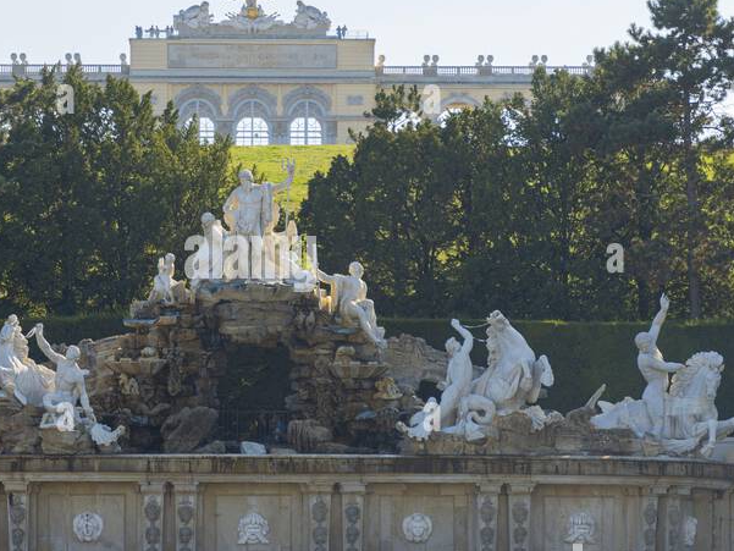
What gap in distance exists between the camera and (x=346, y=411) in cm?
5512

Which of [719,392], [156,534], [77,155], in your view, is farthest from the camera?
[77,155]

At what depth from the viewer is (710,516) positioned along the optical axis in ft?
174

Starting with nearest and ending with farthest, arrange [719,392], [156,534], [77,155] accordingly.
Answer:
[156,534] → [719,392] → [77,155]

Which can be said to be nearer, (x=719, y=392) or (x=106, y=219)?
(x=719, y=392)

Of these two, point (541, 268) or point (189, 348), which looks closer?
point (189, 348)

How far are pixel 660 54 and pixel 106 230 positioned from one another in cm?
1561

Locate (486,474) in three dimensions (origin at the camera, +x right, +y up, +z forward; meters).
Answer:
(2.12, -3.53, 50.27)

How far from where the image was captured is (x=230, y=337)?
55393 mm

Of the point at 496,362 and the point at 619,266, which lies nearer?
the point at 496,362

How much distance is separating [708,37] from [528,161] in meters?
7.34

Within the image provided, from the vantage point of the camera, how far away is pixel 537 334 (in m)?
64.5

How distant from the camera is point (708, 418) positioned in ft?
175

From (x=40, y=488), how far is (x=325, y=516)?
5.08 meters

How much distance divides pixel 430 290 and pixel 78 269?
373 inches

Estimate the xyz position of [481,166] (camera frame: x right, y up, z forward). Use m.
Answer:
(3.15, 2.98, 77.87)

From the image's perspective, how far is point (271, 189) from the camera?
55.9m

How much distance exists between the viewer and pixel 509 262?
74.1 m

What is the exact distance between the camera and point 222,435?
2257 inches

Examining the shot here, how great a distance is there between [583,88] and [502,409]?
26461 millimetres

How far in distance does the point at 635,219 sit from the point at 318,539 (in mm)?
24913

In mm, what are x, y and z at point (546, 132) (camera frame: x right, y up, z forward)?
(4930, 3927, 78086)

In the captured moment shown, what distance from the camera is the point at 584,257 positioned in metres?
73.8
